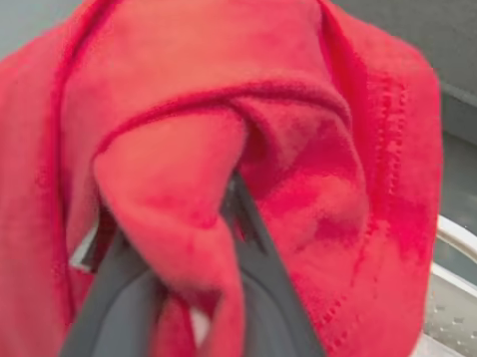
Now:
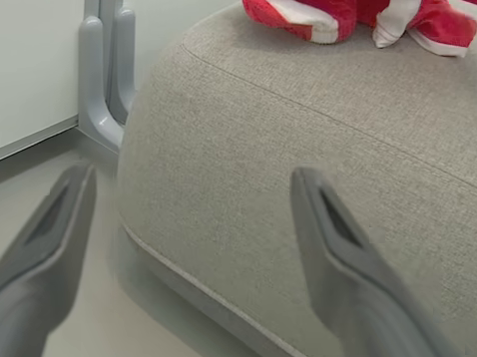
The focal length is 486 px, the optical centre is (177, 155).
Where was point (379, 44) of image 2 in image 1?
out of view
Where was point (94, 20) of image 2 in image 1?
out of view
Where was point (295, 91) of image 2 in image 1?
out of view
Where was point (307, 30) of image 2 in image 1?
out of view
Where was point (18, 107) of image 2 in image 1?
out of view
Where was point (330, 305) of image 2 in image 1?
on the gripper
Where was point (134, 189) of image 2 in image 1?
out of view
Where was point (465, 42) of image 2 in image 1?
out of view
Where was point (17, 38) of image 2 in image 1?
out of view
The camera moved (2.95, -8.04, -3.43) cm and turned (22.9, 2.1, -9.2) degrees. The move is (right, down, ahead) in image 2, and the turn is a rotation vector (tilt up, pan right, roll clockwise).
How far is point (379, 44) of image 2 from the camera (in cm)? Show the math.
Same point in image 1: out of view, so can't triangulate
Estimated depth ≈ 41.8 cm
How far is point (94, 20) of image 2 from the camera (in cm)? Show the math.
Same point in image 1: out of view, so can't triangulate
Estimated depth ≈ 68.7 cm
